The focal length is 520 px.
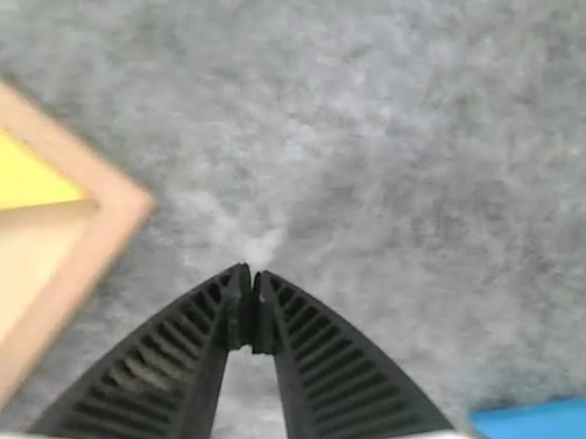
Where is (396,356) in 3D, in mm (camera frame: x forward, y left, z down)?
(156, -30, 40)

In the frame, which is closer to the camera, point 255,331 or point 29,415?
point 255,331

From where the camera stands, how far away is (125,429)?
0.260 feet

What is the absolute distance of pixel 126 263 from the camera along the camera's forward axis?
15.5 centimetres

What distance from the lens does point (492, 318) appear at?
0.15 metres

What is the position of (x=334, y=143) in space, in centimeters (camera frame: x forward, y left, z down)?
(15.0, -1.2, -2.2)

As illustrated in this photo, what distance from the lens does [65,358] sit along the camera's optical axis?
0.518ft

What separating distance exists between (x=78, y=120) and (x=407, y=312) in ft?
0.36

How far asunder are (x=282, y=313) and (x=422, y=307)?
0.06 meters

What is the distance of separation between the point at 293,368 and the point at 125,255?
0.259ft

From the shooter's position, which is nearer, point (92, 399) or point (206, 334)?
point (92, 399)

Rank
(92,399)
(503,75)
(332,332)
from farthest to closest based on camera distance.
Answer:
(503,75) → (332,332) → (92,399)

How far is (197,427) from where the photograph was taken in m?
0.09

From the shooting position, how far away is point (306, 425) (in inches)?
3.28

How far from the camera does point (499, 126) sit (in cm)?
14.8

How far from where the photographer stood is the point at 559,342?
15.3cm

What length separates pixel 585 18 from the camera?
5.70 inches

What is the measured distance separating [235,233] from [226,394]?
0.05 metres

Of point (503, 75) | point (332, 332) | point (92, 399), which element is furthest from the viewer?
point (503, 75)

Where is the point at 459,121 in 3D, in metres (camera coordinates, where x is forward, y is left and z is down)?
(0.148, -0.047, -0.028)

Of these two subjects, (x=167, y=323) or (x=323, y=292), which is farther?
(x=323, y=292)

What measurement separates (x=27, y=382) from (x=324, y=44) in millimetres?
132

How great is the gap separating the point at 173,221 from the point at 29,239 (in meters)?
0.04
